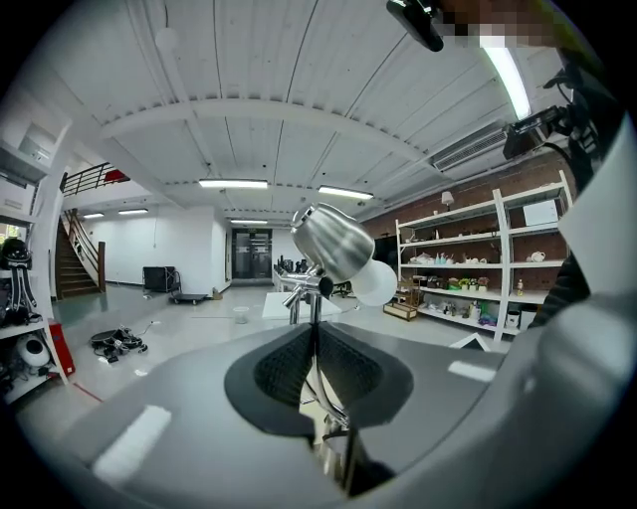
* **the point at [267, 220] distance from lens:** 5.0 m
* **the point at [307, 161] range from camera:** 2.5 m
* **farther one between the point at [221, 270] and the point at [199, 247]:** the point at [221, 270]
